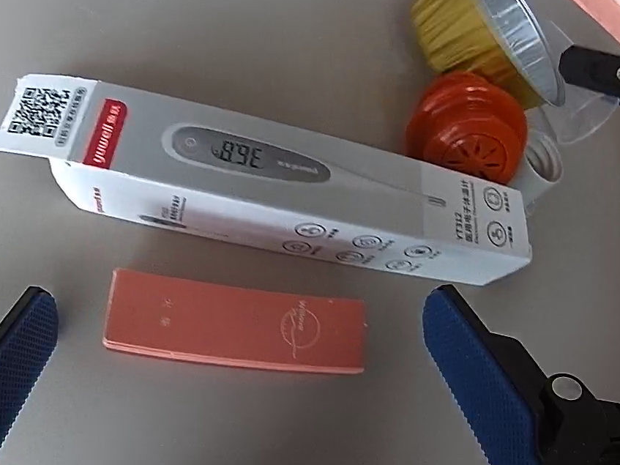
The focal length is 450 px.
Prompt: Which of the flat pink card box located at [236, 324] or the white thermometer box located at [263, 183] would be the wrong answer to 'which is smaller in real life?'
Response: the white thermometer box

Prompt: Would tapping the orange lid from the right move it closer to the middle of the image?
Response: yes

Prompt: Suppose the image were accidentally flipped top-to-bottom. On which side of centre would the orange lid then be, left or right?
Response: right

